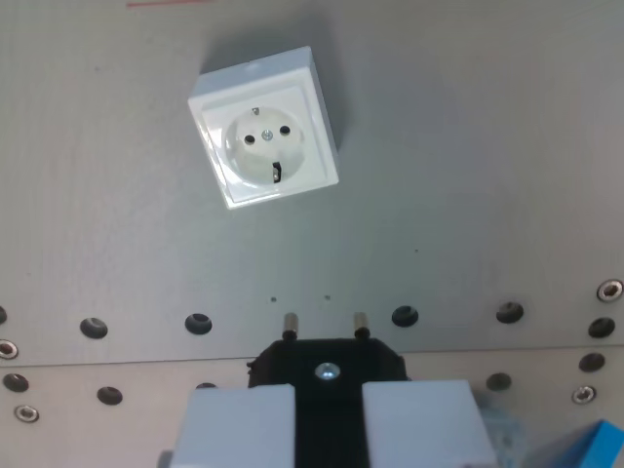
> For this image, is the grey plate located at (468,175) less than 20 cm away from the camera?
no
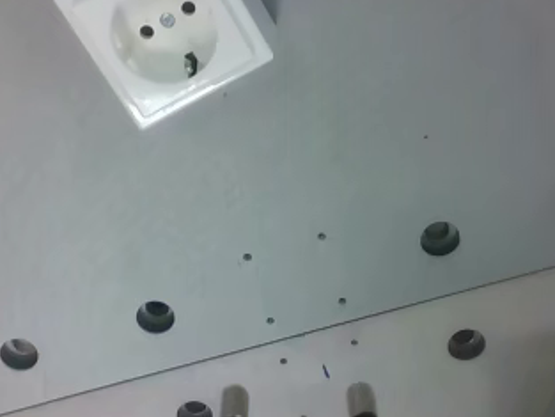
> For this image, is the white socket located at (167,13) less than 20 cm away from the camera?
no
